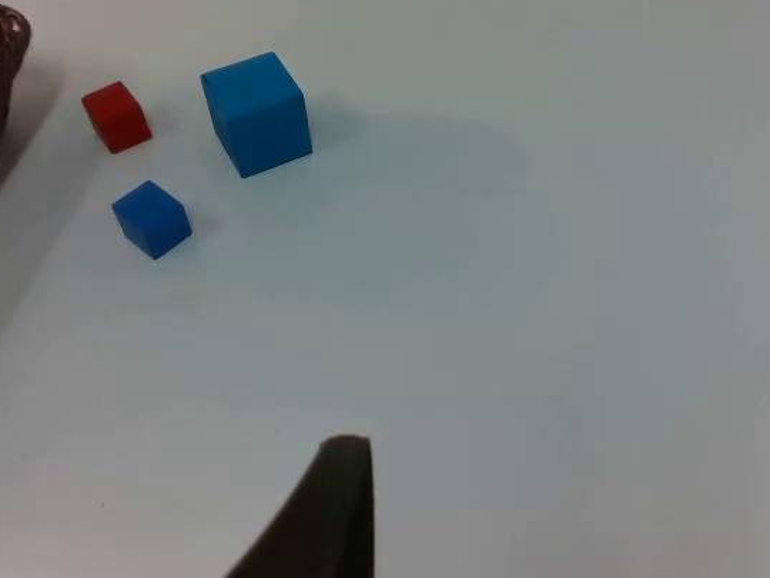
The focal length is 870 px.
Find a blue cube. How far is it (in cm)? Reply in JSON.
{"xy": [255, 100], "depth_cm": 51.7}
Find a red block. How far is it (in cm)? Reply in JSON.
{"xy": [116, 113], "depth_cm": 55.0}
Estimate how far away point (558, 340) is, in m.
0.464
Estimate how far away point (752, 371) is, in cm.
44.9
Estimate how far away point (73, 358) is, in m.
0.463
